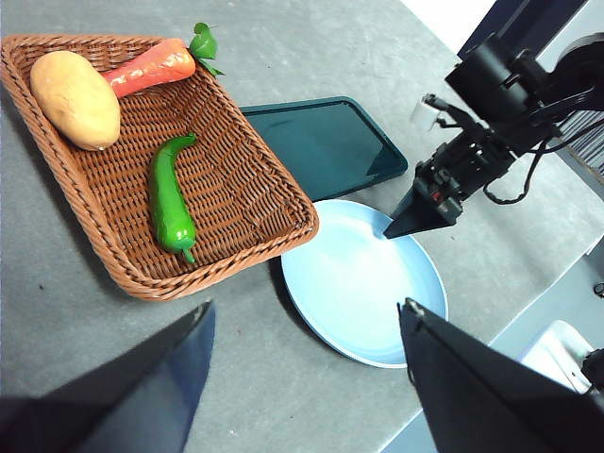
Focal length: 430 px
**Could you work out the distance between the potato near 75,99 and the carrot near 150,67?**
10.2 centimetres

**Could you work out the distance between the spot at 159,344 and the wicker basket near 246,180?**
35.0 centimetres

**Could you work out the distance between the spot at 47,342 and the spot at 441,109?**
40.5 centimetres

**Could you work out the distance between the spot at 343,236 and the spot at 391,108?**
33.9 centimetres

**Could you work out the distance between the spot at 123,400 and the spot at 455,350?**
6.8 centimetres

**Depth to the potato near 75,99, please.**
36.0 centimetres

